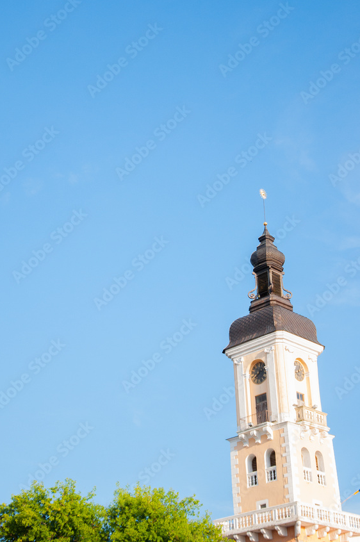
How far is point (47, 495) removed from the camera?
4218cm

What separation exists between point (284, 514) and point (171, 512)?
927cm

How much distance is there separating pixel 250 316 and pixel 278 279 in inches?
137

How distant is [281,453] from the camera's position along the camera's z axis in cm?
5192

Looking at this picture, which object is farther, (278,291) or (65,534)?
(278,291)

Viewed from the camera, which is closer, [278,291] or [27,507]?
[27,507]

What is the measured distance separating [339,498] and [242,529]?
674cm

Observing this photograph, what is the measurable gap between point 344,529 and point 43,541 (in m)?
18.4

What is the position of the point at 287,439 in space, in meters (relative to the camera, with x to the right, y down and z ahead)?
(6.11, 9.52, 51.80)

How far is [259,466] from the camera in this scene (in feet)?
173

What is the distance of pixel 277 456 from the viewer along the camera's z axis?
52.0m

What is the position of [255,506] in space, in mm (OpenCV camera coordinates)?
(4327, 13421, 52136)

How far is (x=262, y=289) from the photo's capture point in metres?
58.9

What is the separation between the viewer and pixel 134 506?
41.8 metres

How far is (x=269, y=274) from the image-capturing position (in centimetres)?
5871

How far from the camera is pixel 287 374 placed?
54.0 m

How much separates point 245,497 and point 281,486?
2737mm

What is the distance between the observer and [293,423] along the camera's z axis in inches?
2065

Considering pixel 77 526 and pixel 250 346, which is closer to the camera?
pixel 77 526

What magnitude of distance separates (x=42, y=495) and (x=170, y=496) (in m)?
5.99

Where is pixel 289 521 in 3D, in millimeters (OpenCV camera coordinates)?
(5819, 13287, 48439)
